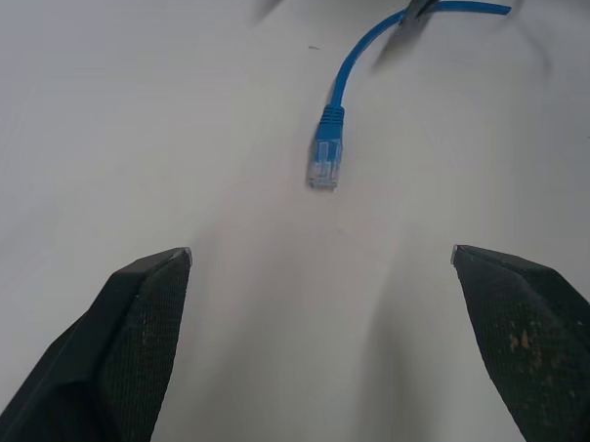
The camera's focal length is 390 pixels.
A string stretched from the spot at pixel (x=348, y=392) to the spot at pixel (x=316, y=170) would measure 9.1 centimetres.
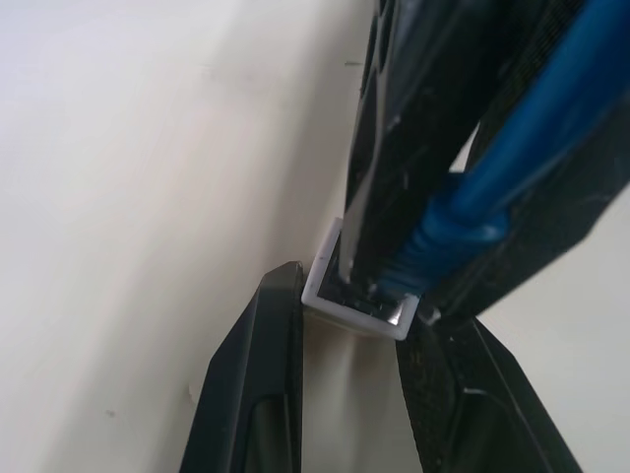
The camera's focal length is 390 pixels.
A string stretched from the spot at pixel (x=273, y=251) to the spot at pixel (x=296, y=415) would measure 5.1 centimetres.
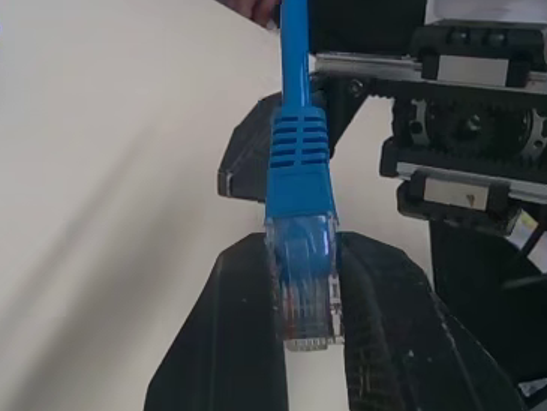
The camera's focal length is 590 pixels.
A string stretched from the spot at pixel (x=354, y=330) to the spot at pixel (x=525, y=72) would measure 11.4 centimetres.
